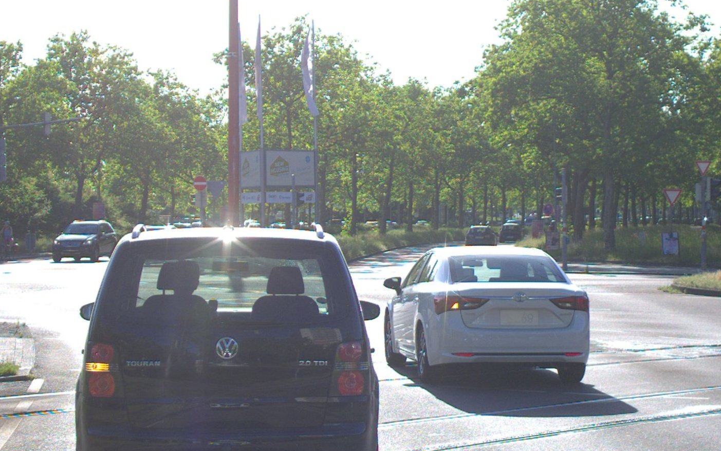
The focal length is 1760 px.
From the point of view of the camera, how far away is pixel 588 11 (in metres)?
77.0

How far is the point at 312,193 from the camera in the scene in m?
65.5

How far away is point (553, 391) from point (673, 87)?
60792 mm

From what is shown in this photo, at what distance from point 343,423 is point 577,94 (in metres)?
66.1

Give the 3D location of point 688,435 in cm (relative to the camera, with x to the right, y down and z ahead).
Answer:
(275, 174, 1473)

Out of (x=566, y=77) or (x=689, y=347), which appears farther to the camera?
(x=566, y=77)

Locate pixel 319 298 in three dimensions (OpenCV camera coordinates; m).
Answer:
(-0.22, 0.38, 9.26)

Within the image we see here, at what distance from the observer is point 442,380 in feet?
60.9

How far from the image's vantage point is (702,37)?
2995 inches

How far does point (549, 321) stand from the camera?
17.7 meters

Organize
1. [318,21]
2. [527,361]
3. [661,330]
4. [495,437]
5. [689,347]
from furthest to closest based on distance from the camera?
[318,21] → [661,330] → [689,347] → [527,361] → [495,437]

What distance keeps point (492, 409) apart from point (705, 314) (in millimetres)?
15024

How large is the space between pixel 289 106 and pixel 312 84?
8.83ft

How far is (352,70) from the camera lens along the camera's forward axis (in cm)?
7871

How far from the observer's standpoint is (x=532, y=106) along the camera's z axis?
77776mm

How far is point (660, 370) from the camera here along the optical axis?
21.2m

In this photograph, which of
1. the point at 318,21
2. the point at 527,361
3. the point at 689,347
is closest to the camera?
the point at 527,361

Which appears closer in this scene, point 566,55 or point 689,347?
point 689,347

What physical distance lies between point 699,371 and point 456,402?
4.95 meters

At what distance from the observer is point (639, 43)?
253ft

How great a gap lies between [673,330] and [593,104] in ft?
153

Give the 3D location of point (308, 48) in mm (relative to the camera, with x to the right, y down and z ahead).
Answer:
(-2342, -7933, 79536)

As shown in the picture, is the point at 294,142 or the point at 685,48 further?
the point at 294,142
